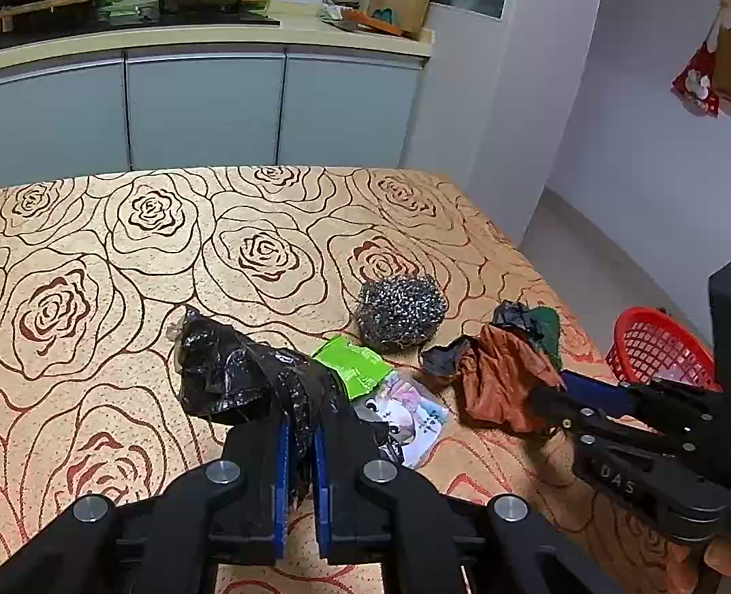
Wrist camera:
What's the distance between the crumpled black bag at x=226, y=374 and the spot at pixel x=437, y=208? The distance from the crumpled black bag at x=226, y=374 to the spot at pixel x=437, y=208 is 38.2 centimetres.
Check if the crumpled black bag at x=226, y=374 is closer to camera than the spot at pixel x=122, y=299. Yes
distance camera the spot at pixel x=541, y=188 In this image, the depth of the spot at pixel x=541, y=188 is roughly 110.9 centimetres.
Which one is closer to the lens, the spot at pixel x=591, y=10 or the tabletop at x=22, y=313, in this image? Between the spot at pixel x=591, y=10 and the tabletop at x=22, y=313, the one closer to the camera is the tabletop at x=22, y=313.
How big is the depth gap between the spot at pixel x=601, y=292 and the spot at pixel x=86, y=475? Depth-wise, the spot at pixel x=601, y=292 exceeds the spot at pixel x=86, y=475 by 155.5 centimetres.
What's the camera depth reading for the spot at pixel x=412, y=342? From the viewpoint of this photo, the spot at pixel x=412, y=342 is 27.3 centimetres away.
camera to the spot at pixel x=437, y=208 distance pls The spot at pixel x=437, y=208 is at a depth of 45.3 centimetres.
